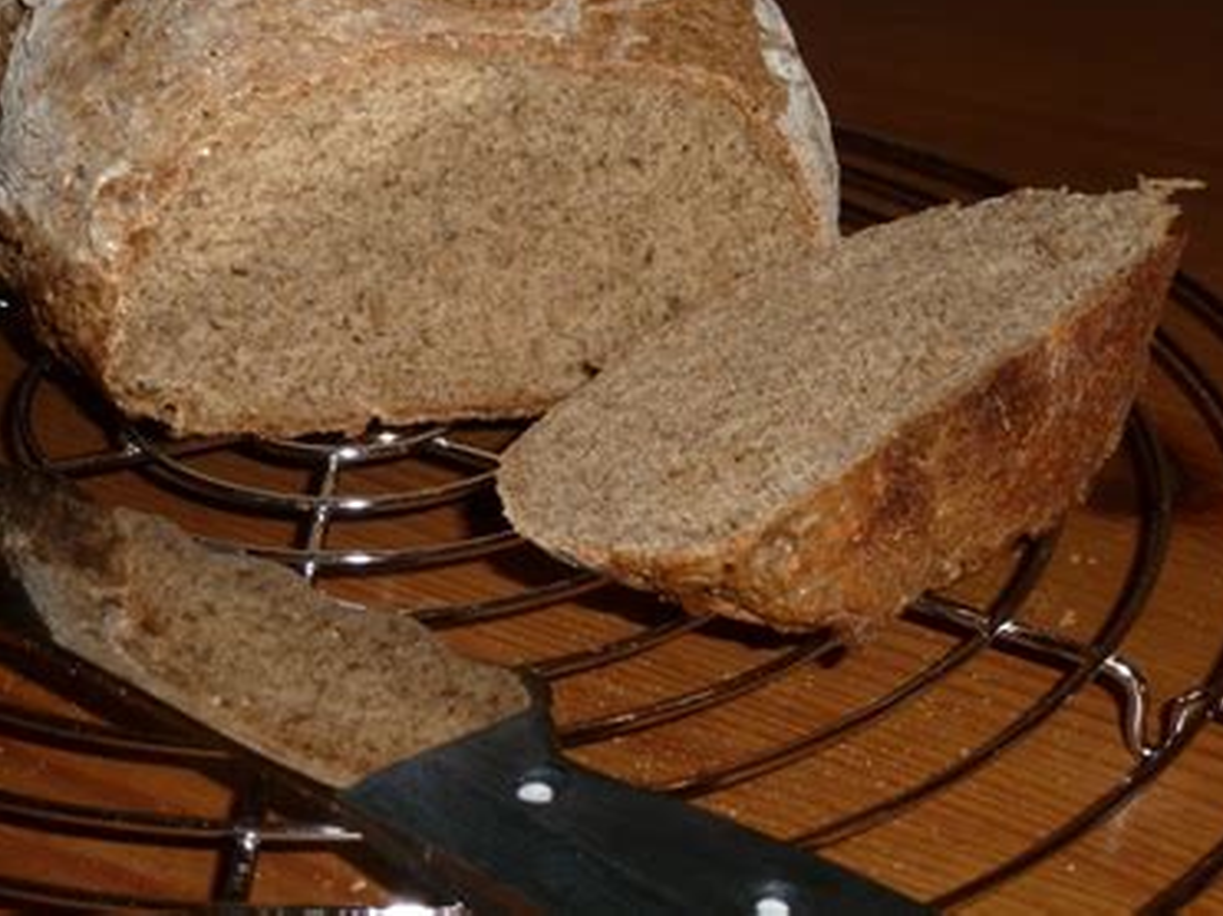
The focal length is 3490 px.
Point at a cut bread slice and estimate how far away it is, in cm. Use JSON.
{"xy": [862, 413], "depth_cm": 66.1}
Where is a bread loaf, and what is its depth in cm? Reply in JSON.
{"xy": [357, 107], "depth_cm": 69.9}
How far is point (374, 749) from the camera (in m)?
0.58
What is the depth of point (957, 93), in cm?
93.0
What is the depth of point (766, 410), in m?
0.67
